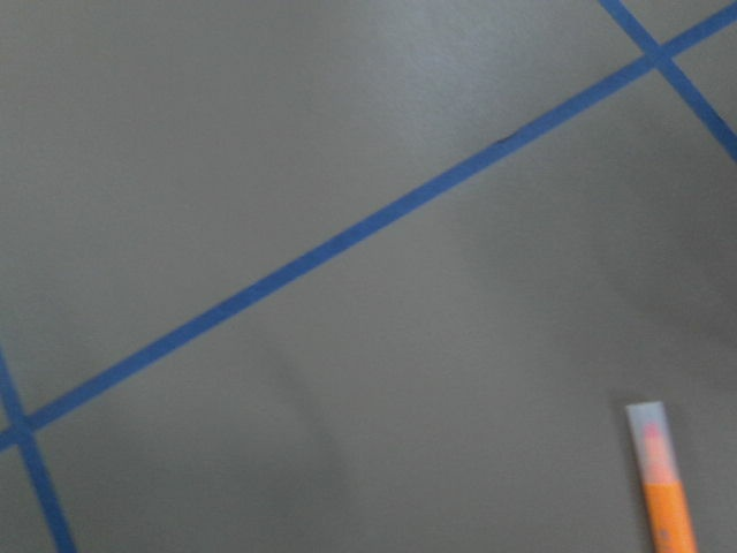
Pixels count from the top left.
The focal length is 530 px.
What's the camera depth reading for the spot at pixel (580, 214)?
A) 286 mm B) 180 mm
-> A
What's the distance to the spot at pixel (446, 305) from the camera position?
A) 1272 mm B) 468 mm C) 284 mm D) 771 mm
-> C
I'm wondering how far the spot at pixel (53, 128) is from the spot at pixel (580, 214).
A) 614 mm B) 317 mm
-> B
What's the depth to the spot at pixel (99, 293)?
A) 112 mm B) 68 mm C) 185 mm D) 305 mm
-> D
